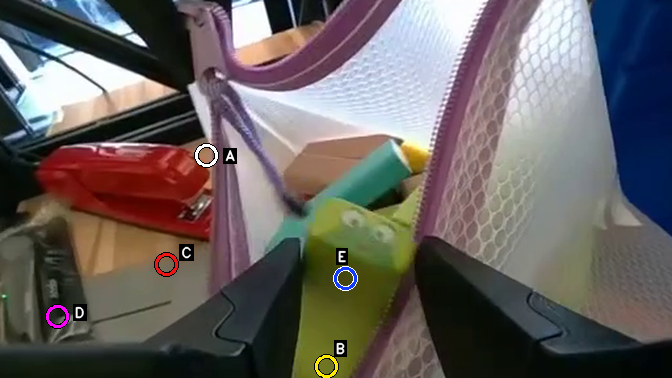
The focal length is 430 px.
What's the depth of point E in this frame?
4.1 inches.
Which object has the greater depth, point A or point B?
Point A.
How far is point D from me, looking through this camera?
10.4 inches.
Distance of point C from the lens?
11.2 inches.
